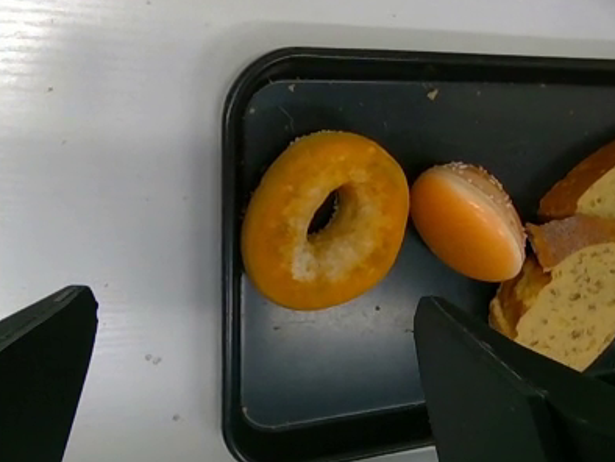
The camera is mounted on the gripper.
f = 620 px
Prompt: What depth would a depth sensor at the camera report for the tray at (291, 403), in cm? Tell me briefly.
Response: Roughly 37.3 centimetres from the viewpoint.

Prompt: What's the camera's distance to the spot at pixel (303, 60), in cm? Tell me briefly.
Response: It's about 30.1 centimetres away.

Prompt: Can you see whether the spot at pixel (581, 44) or the spot at pixel (330, 33) is farther from the camera? Tell me briefly.
Response: It would be the spot at pixel (581, 44).

Prompt: Can you tell how far the spot at pixel (508, 366) is from the camera, in cm? Tell me briefly.
Response: 9.9 centimetres, roughly.

